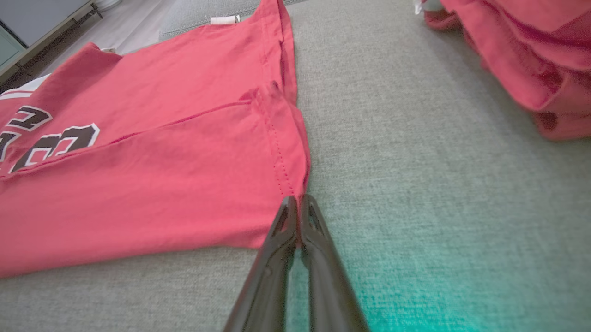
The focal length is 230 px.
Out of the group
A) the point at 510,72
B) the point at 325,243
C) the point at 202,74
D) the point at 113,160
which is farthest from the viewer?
the point at 202,74

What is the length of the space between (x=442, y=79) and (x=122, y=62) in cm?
29.5

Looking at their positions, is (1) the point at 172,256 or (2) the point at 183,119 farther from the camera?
(2) the point at 183,119

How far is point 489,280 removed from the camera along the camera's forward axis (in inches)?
3.05

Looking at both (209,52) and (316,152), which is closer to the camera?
(316,152)

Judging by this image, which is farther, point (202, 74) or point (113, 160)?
point (202, 74)

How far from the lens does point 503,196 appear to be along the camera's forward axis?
90 mm

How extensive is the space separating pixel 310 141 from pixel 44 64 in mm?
2798

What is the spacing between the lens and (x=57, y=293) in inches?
4.15

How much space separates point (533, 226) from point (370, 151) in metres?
0.069

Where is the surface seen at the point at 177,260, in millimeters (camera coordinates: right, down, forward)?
(-54, 35, 102)

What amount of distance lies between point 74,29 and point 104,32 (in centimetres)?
62.6

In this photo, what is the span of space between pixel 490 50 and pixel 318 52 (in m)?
0.104

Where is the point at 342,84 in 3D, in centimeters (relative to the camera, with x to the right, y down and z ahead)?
(2.9, -6.2, 14.1)

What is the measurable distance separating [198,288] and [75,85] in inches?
9.74

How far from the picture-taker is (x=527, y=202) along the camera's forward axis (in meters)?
0.087

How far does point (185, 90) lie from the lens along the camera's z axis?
16.5 centimetres

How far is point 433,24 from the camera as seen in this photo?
0.501 ft

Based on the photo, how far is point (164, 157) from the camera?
12.7 centimetres

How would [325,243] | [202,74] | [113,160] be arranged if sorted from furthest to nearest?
[202,74] → [113,160] → [325,243]

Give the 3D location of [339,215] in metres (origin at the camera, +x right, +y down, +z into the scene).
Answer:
(0.019, 0.014, 0.098)

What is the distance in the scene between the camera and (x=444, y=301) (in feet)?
0.253

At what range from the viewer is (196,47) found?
20.8 centimetres
